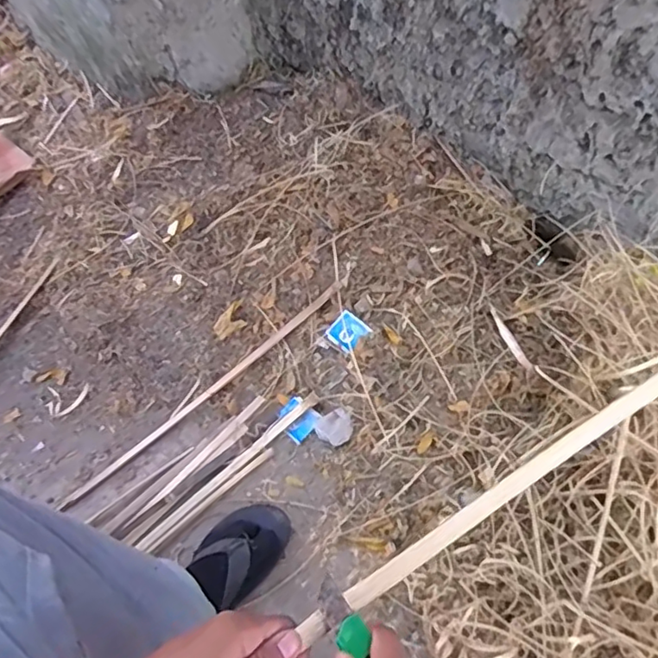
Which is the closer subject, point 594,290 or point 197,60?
point 594,290

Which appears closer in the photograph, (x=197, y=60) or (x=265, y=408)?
(x=265, y=408)

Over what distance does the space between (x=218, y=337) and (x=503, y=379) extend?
487 millimetres

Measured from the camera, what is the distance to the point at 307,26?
1182 mm

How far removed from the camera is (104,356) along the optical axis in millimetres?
1047

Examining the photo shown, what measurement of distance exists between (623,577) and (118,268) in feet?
3.183

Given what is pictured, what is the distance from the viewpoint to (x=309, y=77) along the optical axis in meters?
1.230

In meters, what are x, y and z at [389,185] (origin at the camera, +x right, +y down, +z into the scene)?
(0.115, -0.275, 1.119)

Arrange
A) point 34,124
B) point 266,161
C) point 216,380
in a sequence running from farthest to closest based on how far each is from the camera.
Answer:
1. point 34,124
2. point 266,161
3. point 216,380

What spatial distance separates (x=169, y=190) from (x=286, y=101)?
0.300 metres

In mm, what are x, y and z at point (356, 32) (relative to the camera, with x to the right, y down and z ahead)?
(51, -559, 1103)

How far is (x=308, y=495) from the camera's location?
887 mm

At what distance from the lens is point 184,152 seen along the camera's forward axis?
1205 mm

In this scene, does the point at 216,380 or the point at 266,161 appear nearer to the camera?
the point at 216,380

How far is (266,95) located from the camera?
1218 millimetres

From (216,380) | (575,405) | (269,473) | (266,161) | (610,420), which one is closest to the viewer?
(610,420)

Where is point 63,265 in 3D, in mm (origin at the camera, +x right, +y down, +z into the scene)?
(-523, -125, 1152)

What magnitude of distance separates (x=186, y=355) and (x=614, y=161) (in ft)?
2.543

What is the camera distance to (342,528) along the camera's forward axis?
0.848 m

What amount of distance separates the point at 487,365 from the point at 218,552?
0.482 metres

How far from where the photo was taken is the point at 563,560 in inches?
30.46

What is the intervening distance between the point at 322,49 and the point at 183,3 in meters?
0.281

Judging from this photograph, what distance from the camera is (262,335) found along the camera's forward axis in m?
1.025
